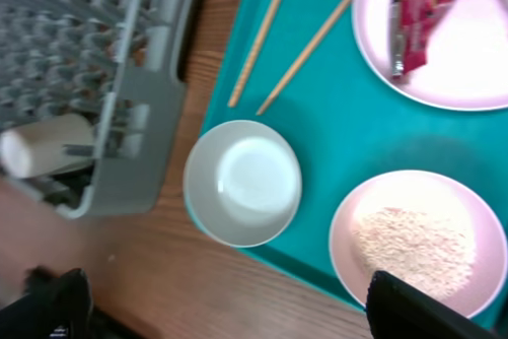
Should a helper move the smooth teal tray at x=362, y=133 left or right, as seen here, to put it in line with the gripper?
Left.
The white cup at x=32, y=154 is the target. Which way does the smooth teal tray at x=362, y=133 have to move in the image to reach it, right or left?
Left.
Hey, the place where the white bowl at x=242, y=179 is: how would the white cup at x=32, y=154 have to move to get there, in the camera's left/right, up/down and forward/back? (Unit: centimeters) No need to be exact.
Right by 23 centimetres, down by 3 centimetres and forward by 0 centimetres.
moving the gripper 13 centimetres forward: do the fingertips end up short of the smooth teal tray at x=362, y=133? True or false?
True.
